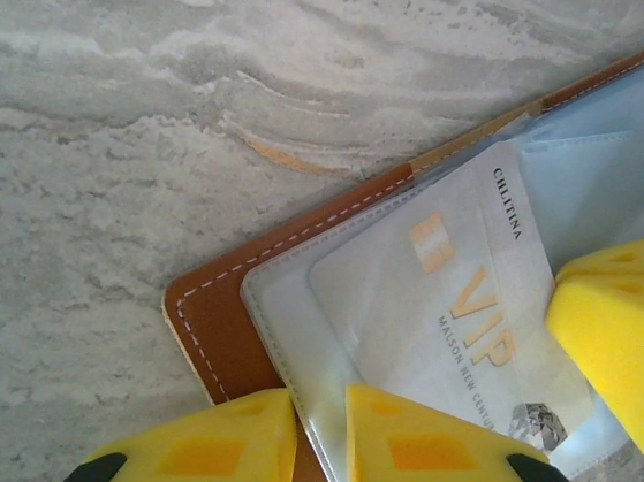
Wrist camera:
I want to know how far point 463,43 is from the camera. The camera is separated from point 463,43 by 0.104 metres.
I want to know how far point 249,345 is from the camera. The camera is separated from point 249,345 by 0.086 metres.
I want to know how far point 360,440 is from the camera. The camera is separated from point 360,440 by 0.067 metres.
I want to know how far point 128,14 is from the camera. The camera is separated from point 128,14 by 0.070 metres.
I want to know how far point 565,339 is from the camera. The camera is separated from point 565,339 by 0.111 metres.
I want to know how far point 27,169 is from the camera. The camera is separated from point 27,169 by 0.067 metres.
